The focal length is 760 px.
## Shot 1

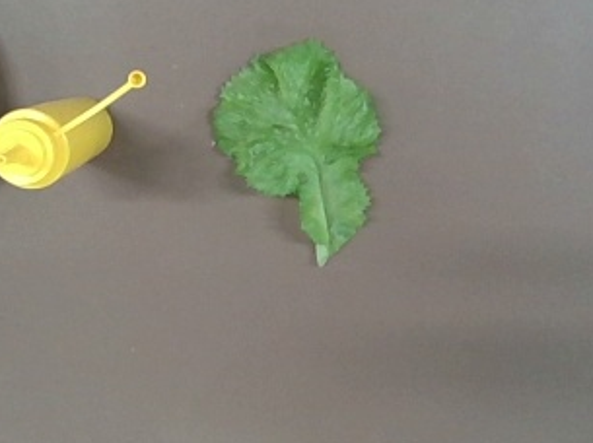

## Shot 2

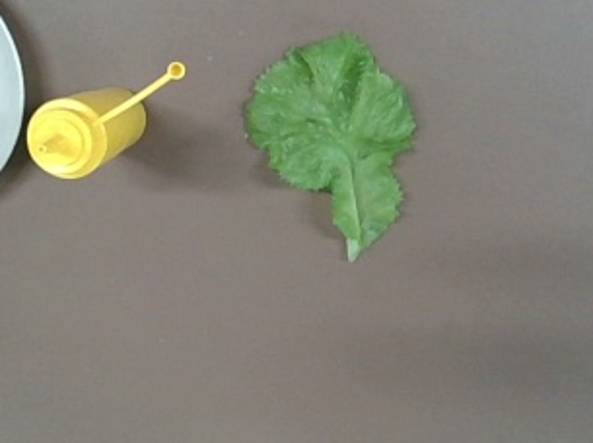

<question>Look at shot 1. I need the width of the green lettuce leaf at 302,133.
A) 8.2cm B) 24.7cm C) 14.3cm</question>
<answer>C</answer>
